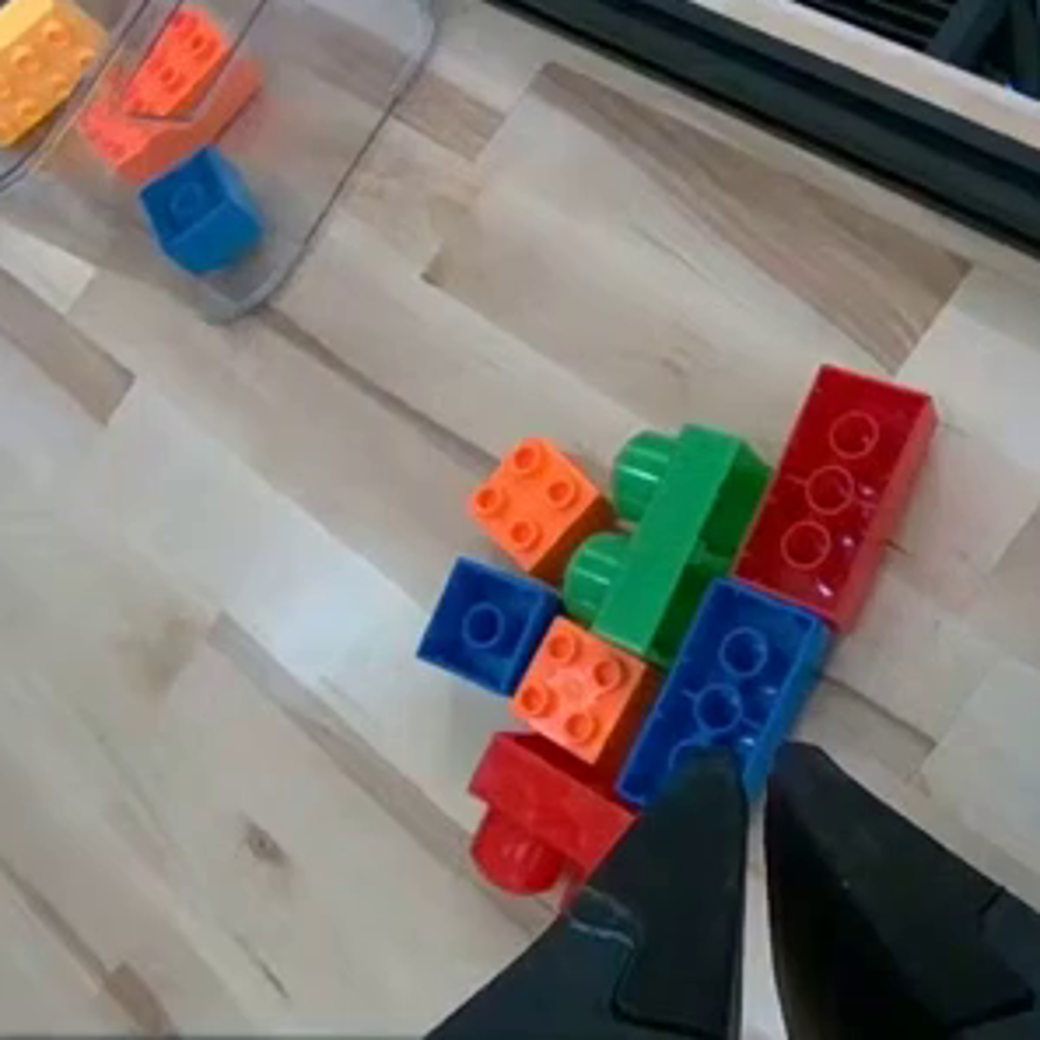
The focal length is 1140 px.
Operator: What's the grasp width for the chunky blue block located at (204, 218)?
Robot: 0.035 m.
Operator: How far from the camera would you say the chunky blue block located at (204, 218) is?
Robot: 0.398 m.
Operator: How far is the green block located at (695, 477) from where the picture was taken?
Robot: 0.304 m.
